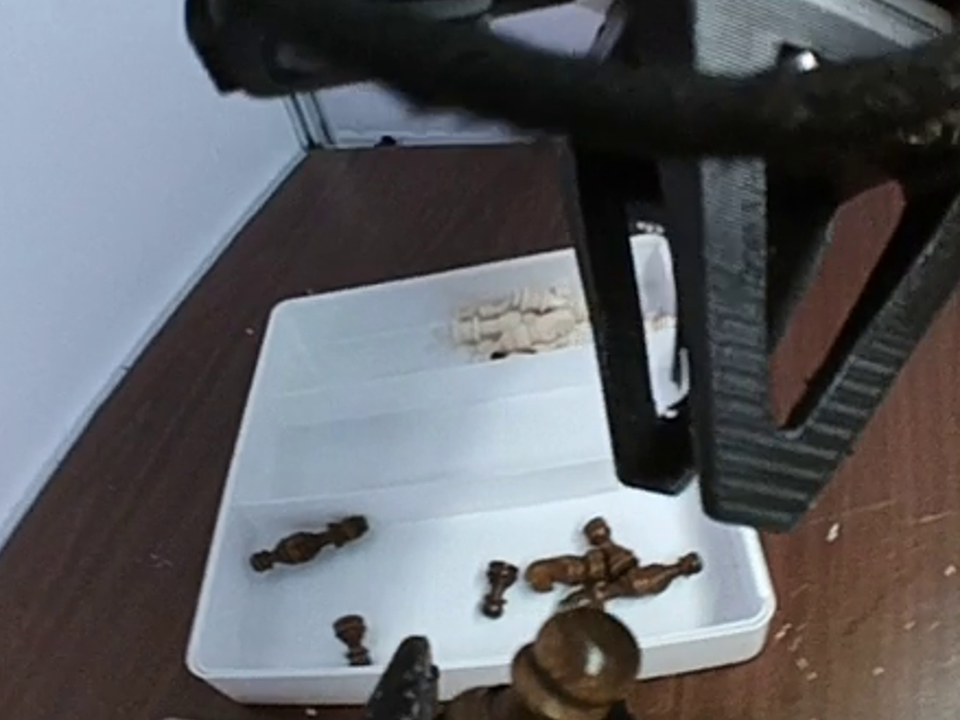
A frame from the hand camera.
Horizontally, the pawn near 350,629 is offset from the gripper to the left.
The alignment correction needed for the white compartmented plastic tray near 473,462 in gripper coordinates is 0.013 m left and 0.171 m down.
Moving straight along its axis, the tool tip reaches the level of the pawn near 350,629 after 0.169 m.
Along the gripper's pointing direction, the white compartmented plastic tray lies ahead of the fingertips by 0.269 m.
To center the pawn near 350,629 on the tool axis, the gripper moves 0.071 m left and 0.201 m down.
